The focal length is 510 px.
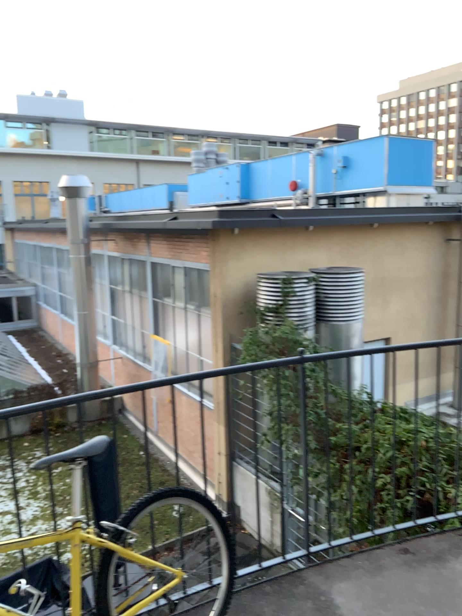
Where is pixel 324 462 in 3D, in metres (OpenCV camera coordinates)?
(0.46, 0.78, 2.50)

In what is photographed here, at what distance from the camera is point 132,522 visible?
2.04 m

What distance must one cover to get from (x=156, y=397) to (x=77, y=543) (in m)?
0.60

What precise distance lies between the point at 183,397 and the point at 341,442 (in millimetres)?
883

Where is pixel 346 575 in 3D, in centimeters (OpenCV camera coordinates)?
(54, 126, 238)

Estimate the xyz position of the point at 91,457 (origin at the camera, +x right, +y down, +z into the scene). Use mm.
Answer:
(-518, 583, 1924)

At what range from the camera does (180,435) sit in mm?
2184

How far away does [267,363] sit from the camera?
2283mm

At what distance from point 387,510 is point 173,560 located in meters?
1.19

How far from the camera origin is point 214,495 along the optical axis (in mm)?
2252

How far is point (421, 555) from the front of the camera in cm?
251

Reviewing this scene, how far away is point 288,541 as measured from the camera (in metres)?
2.46

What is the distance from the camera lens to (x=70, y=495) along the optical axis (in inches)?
73.0

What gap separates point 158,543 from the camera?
2.10 meters

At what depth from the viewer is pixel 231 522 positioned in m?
2.29

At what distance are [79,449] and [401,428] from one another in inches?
63.4
